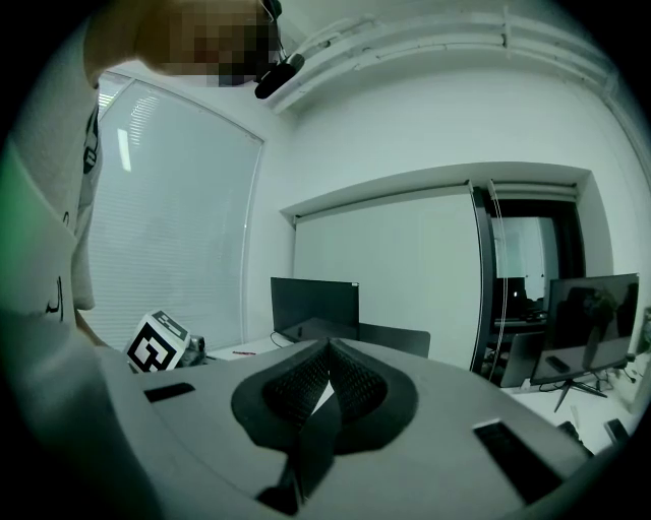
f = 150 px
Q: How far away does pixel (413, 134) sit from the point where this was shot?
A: Roughly 70.0 centimeters.
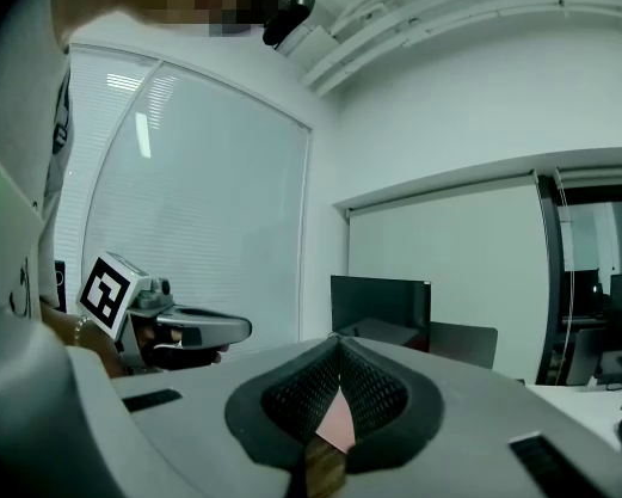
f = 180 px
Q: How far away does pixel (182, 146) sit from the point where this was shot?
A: Roughly 84.0 centimeters.
